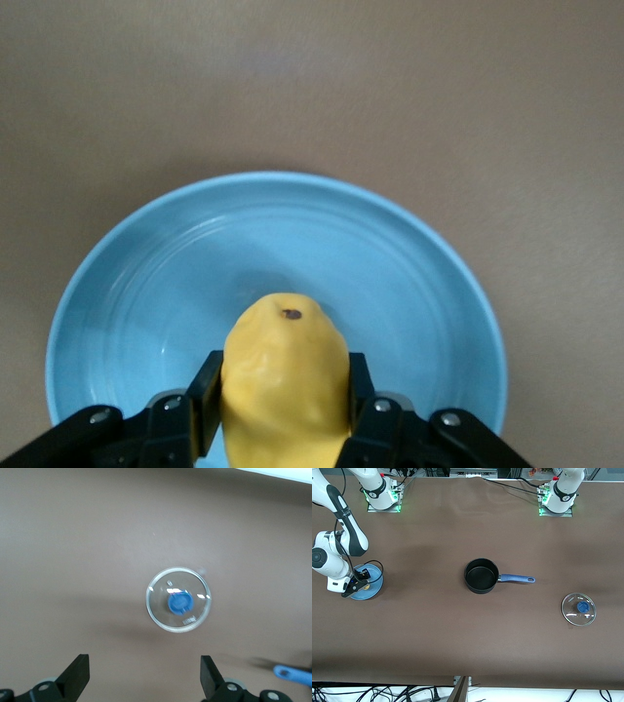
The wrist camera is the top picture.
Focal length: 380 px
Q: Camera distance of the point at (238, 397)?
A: 12.8 centimetres
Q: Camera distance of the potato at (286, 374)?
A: 12.9 centimetres
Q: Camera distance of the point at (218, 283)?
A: 17.1 centimetres
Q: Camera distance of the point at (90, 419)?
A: 10.5 centimetres
